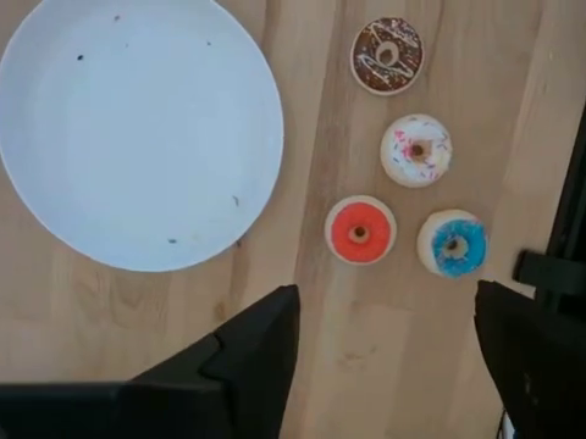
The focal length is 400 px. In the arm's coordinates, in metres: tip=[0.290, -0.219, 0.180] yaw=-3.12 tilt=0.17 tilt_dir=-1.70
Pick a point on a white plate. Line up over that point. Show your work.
White plate: pixel (137, 128)
Going straight down, the gripper lands at: (356, 209)
Offset right in the image ≈ -0.155 m
Offset up in the image ≈ 0.055 m
Image right, in the arm's axes = (cos(yaw), sin(yaw)) = (cos(-3.12), sin(-3.12)) = (-1.000, -0.022)
Image up, in the arm's axes = (-sin(yaw), cos(yaw)) = (0.022, -1.000)
Move = offset right * image right + offset up * image up = -0.155 * (-1.000, -0.022) + 0.055 * (0.022, -1.000) = (0.156, -0.052) m
Goal = tip + move = (0.290, -0.219) + (0.156, -0.052) = (0.446, -0.271) m
Distance to move = sqrt(0.156^2 + (-0.052)^2) = 0.164 m
Already lined up (within 0.02 m)? 0.164 >= 0.02, so no
